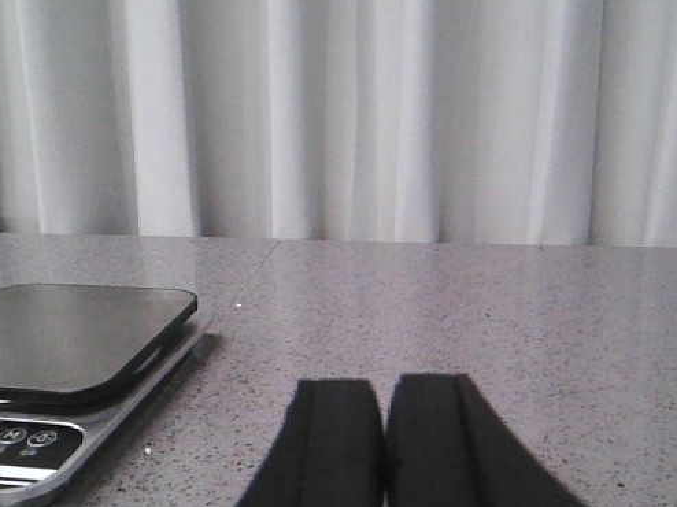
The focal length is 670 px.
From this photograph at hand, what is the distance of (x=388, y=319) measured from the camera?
20.20 inches

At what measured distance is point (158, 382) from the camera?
41.0 cm

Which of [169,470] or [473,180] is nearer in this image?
[169,470]

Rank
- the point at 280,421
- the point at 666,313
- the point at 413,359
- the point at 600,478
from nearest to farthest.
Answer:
the point at 600,478 < the point at 280,421 < the point at 413,359 < the point at 666,313

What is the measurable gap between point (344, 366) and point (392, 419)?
1.129 ft

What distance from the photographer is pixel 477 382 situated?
0.414 metres

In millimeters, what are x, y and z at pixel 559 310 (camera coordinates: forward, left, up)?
(533, -177, -45)

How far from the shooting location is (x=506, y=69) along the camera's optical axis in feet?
2.274

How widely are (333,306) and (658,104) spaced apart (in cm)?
41.3

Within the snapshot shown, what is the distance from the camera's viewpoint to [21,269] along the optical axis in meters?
0.640

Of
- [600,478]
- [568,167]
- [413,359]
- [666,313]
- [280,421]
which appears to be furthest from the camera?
[568,167]

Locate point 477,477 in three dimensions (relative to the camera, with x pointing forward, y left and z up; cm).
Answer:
(8.2, -1.7, -2.7)

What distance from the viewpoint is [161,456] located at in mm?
341

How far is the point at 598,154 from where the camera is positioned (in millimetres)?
711

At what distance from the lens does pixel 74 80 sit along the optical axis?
0.735 meters

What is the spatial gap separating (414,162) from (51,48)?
0.394 m

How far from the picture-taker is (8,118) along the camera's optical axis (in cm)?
76.5

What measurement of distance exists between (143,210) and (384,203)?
268 mm

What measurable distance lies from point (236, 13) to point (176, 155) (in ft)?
0.533

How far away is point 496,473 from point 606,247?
685 millimetres

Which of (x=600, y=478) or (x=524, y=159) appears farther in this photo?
(x=524, y=159)

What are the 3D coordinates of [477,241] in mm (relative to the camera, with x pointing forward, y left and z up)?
(746, -155, 13)

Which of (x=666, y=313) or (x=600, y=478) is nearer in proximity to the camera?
(x=600, y=478)
